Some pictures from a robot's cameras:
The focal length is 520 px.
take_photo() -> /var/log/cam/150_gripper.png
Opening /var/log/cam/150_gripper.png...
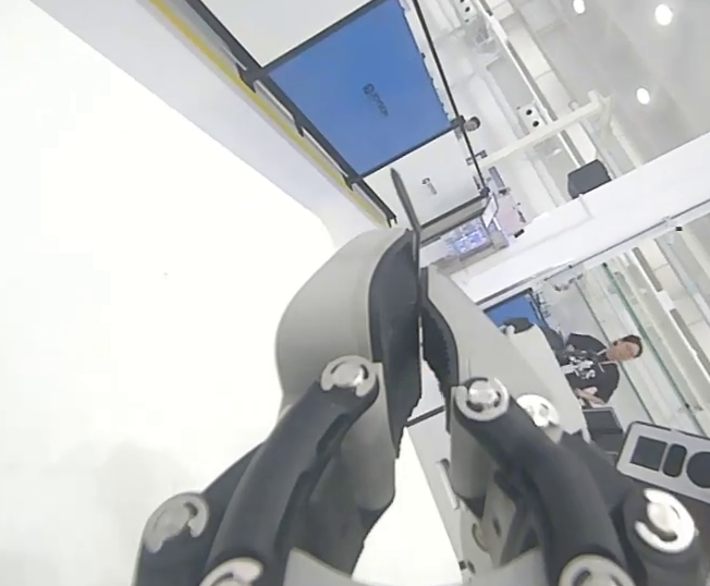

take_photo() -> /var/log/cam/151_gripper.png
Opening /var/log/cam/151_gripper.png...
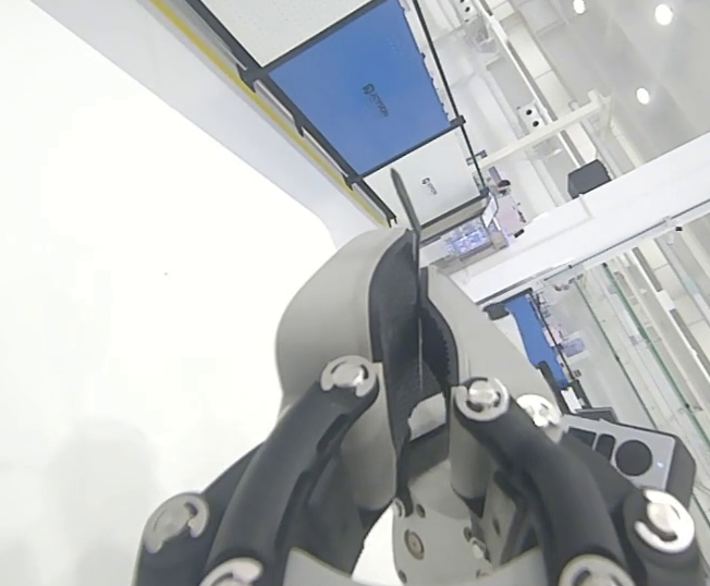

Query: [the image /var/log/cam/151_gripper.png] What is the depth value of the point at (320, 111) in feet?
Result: 10.7
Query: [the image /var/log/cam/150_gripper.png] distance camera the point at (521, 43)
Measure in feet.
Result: 22.5
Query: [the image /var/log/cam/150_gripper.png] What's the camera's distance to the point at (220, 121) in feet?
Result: 7.8
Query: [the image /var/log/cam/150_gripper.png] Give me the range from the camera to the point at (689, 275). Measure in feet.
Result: 21.1
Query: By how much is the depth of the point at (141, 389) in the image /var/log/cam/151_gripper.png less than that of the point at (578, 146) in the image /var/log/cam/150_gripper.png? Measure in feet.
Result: 20.4
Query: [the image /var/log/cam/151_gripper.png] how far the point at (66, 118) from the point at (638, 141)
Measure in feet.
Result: 23.8
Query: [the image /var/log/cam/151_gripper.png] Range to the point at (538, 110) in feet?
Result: 21.3
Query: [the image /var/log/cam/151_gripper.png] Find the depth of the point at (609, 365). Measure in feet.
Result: 21.9
